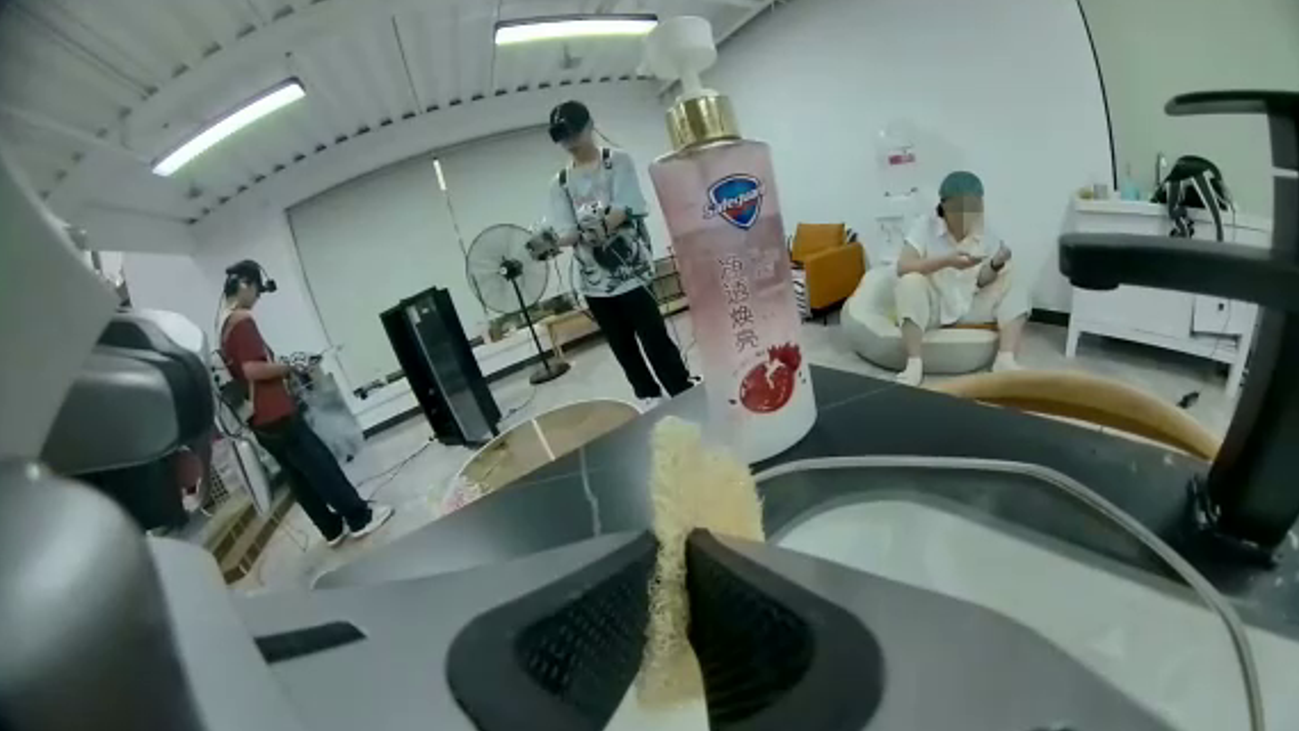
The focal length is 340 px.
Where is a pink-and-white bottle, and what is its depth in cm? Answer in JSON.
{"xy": [715, 186], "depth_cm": 15.6}
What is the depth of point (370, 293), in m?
2.907
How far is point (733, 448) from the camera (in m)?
0.207
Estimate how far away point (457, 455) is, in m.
2.098
